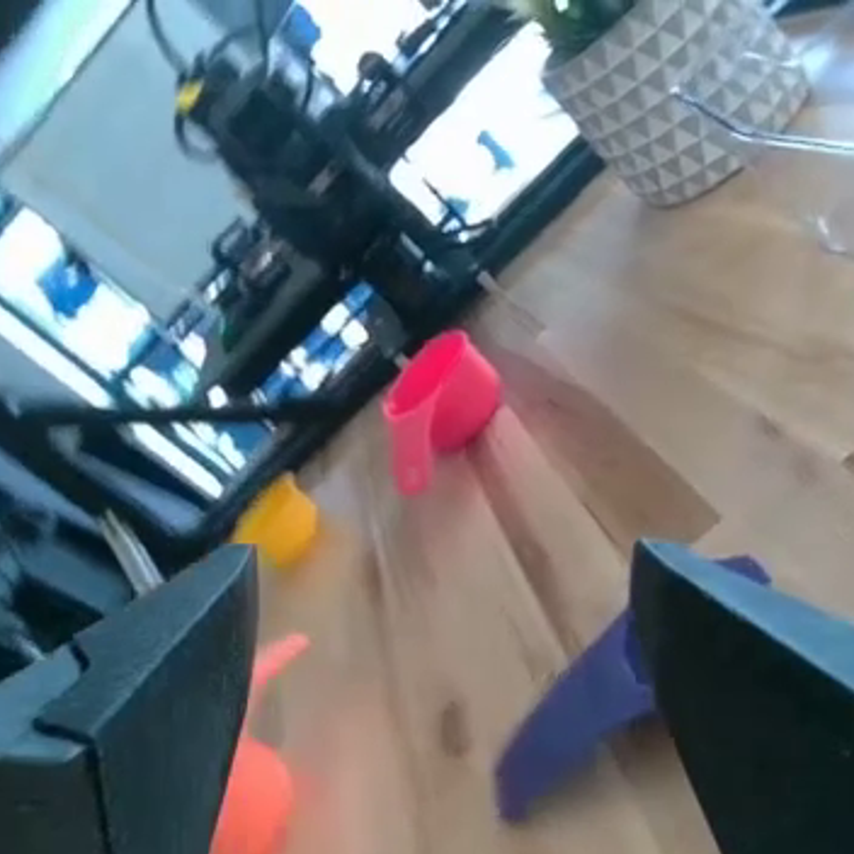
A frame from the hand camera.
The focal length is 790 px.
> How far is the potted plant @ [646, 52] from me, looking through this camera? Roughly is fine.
roughly 48 centimeters
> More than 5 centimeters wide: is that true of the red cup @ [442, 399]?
yes
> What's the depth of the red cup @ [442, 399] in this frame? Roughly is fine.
roughly 52 centimeters
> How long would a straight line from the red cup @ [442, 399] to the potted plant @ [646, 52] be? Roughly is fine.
roughly 25 centimeters
